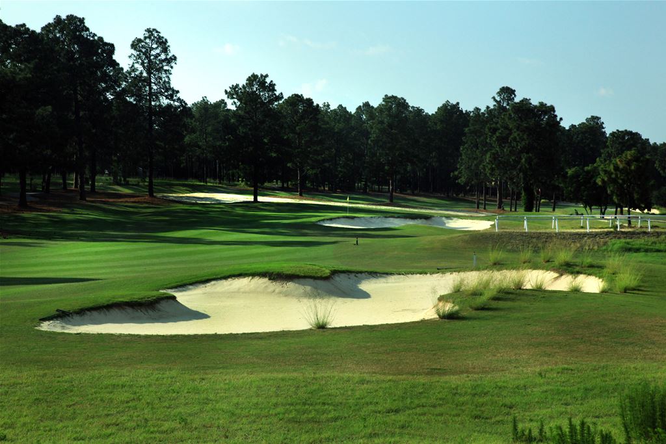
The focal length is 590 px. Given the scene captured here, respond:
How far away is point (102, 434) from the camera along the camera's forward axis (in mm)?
7387

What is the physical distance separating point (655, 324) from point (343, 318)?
8829 mm

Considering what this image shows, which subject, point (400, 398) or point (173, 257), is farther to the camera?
point (173, 257)

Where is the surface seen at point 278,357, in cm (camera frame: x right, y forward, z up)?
(-102, 1098, -251)

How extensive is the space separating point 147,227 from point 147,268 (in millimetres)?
24399

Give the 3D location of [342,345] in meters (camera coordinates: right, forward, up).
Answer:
(0.19, 11.96, -2.49)

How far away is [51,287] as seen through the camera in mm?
20656

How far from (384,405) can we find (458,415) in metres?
1.02

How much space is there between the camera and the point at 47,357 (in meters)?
10.8

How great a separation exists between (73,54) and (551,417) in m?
73.3

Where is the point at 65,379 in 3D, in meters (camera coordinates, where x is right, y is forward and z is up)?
(-4.21, 9.34, -2.48)

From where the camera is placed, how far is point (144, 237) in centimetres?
4166

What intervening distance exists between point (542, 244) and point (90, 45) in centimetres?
5997

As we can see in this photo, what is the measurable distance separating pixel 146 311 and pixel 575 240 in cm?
2259

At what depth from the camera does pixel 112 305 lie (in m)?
16.9

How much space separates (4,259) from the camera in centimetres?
2870

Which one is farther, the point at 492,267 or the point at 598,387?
the point at 492,267

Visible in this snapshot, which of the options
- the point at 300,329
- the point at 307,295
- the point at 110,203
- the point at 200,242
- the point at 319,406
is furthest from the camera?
the point at 110,203

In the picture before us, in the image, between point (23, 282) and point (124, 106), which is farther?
point (124, 106)

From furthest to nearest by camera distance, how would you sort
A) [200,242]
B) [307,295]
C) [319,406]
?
[200,242], [307,295], [319,406]

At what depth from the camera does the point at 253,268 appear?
76.7 ft

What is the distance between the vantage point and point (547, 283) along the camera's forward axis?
22.3 meters

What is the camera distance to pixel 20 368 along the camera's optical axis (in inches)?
390
